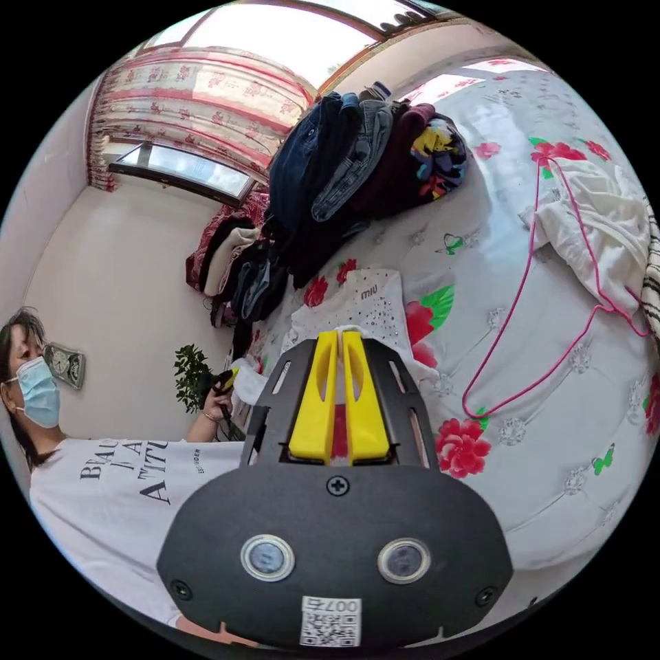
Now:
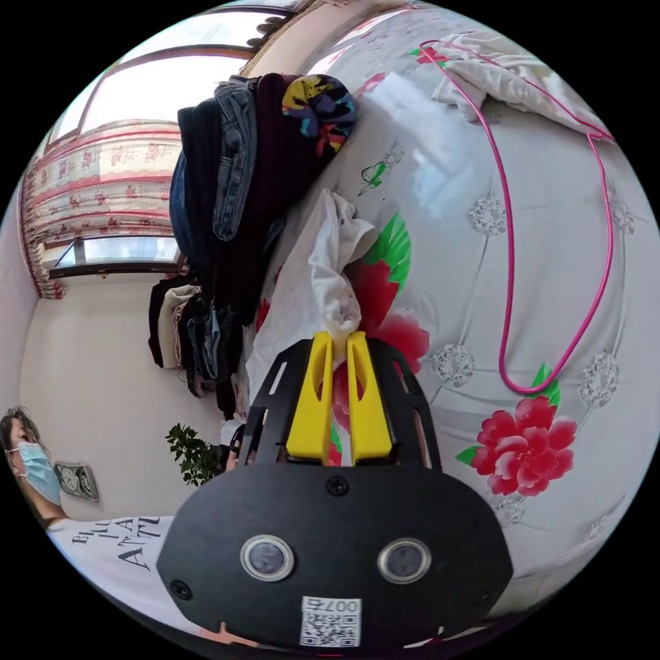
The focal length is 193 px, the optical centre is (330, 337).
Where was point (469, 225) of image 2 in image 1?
[486, 318]
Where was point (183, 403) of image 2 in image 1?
[199, 326]
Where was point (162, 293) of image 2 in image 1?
[229, 229]
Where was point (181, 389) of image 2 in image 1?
[201, 314]
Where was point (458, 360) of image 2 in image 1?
[445, 384]
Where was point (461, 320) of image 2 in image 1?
[456, 364]
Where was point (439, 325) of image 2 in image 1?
[444, 361]
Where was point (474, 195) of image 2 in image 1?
[499, 303]
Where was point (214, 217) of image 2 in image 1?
[317, 199]
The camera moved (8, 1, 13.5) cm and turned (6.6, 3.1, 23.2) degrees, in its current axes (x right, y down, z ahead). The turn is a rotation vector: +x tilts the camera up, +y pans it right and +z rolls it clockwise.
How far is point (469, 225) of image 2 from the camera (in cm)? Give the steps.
Same point in image 1: (486, 318)
Lens distortion: too large to triangulate
Depth by eye ≈ 13.3 cm
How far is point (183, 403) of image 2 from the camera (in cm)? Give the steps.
Same point in image 1: (199, 326)
Lens distortion: too large to triangulate
Depth by eye ≈ 146.9 cm
